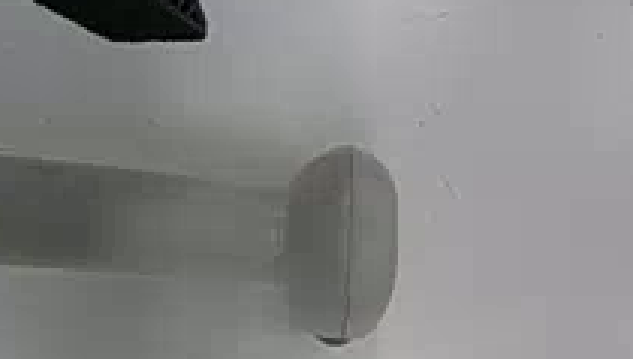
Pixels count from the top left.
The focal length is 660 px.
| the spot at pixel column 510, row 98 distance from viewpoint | 35.4cm |
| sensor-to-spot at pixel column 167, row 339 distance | 24.4cm |
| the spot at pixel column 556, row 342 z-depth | 34.1cm |
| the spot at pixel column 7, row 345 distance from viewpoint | 22.1cm |
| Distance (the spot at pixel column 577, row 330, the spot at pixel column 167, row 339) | 22.8cm |
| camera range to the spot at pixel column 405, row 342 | 29.3cm |
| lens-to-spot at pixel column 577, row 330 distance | 35.1cm |
